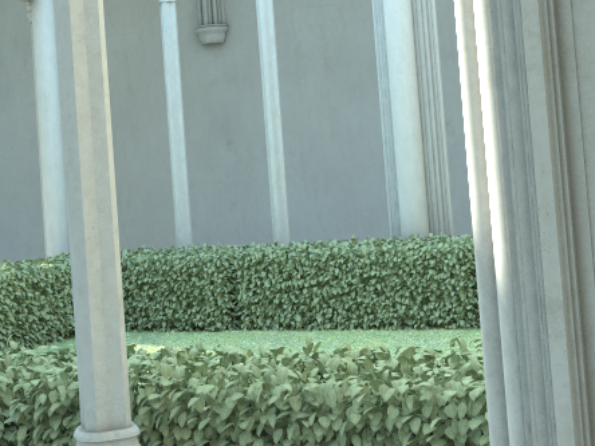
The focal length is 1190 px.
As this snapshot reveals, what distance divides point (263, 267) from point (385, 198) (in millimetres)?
5309

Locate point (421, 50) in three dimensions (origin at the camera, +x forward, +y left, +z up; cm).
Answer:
(1254, -131, 183)

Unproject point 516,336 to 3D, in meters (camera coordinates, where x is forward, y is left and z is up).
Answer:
(3.62, -0.65, -0.34)

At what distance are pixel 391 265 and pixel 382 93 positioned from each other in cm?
205

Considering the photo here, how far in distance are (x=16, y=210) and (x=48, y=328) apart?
7.85 meters

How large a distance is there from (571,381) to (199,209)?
50.9ft

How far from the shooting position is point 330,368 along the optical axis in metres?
4.83

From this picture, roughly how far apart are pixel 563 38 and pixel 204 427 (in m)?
2.28

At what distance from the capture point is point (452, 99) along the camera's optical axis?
1686 cm

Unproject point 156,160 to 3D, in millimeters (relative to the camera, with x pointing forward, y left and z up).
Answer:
(18994, 2270, 1012)

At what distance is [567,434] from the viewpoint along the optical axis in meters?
3.39

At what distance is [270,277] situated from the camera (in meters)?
12.4

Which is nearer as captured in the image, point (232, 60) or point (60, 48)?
point (60, 48)

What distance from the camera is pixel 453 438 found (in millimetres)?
4214

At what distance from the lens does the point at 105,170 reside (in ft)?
14.3

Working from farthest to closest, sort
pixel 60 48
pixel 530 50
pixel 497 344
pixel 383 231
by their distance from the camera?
pixel 383 231, pixel 60 48, pixel 497 344, pixel 530 50

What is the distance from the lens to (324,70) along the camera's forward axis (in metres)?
17.6

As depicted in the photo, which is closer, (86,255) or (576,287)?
(576,287)

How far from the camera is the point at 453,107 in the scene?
16855mm

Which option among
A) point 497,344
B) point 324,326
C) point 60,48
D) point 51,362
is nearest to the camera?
point 497,344

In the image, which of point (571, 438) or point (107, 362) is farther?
point (107, 362)

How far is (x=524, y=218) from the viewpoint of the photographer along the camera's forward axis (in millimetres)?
3472

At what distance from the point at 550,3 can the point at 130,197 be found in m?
16.3
